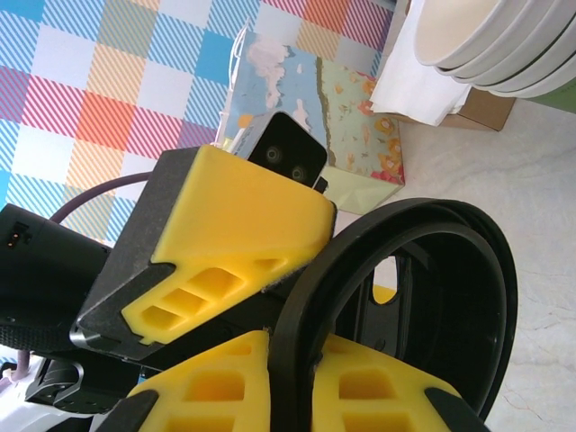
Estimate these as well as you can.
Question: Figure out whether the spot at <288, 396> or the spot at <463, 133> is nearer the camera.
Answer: That would be the spot at <288, 396>.

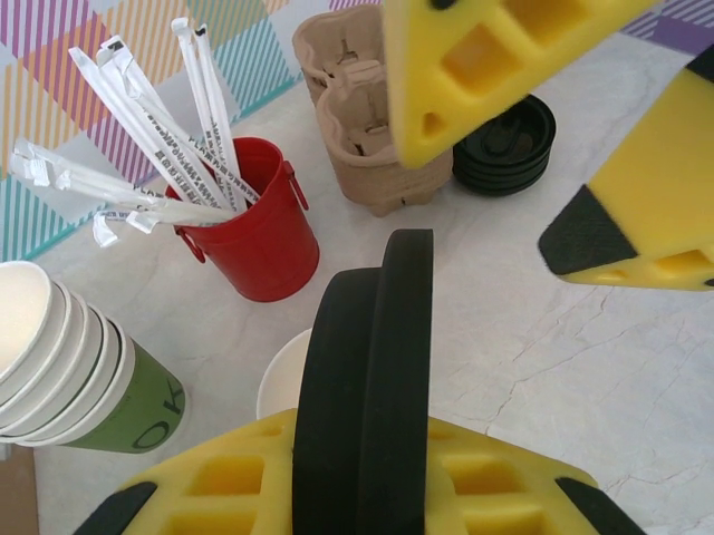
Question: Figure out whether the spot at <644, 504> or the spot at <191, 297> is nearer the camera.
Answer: That would be the spot at <644, 504>.

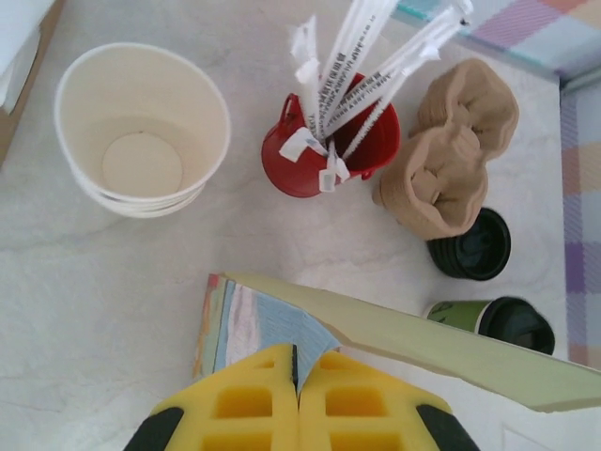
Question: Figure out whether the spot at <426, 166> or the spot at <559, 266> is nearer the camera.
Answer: That would be the spot at <426, 166>.

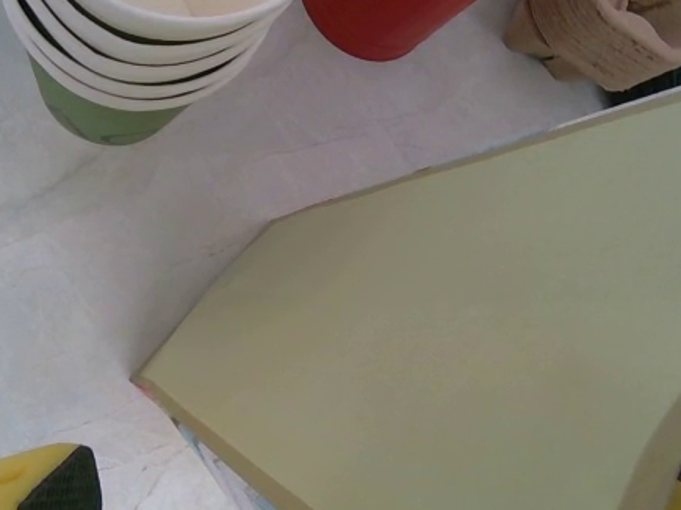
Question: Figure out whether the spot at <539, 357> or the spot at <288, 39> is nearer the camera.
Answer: That would be the spot at <539, 357>.

